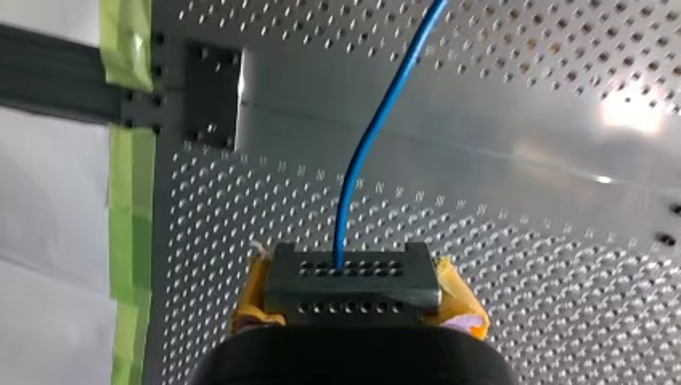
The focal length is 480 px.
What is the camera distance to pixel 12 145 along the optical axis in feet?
1.735

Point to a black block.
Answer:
(354, 281)

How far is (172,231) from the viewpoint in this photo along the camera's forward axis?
53.0 centimetres

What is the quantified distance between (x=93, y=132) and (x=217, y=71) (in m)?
0.157

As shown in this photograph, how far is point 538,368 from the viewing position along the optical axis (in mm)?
510

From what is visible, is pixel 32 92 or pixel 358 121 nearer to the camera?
pixel 358 121

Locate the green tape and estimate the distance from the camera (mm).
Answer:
[129,199], 526 mm

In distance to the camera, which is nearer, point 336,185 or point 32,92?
point 336,185

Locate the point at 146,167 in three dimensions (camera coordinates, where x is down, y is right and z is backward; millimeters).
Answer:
(-40, -206, -509)

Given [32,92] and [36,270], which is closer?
[32,92]

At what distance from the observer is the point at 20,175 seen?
540 millimetres

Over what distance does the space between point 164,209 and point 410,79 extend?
11.50 inches

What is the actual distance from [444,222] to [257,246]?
0.640 ft

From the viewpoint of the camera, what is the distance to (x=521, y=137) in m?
0.435

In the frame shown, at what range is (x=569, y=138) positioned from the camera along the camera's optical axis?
16.88 inches

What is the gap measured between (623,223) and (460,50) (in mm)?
219

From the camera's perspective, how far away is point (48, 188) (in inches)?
21.22

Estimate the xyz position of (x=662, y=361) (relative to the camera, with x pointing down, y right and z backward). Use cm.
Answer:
(15.6, 32.1, -48.5)

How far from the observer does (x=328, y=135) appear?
18.30 inches
